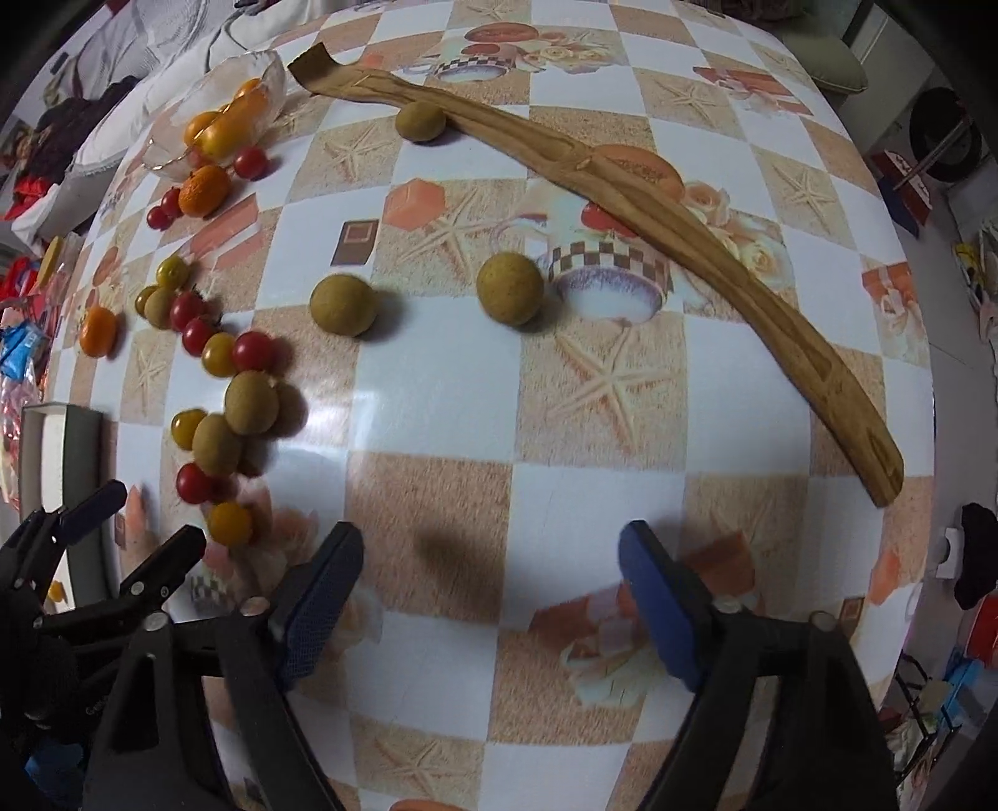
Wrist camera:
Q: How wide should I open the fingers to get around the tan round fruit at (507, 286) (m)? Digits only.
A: 0.023
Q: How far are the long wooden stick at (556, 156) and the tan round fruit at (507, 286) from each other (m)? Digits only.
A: 0.080
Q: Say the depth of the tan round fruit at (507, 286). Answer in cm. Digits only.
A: 12.5
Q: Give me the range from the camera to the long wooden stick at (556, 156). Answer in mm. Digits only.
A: 141
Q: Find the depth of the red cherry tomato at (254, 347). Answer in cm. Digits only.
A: 14.1
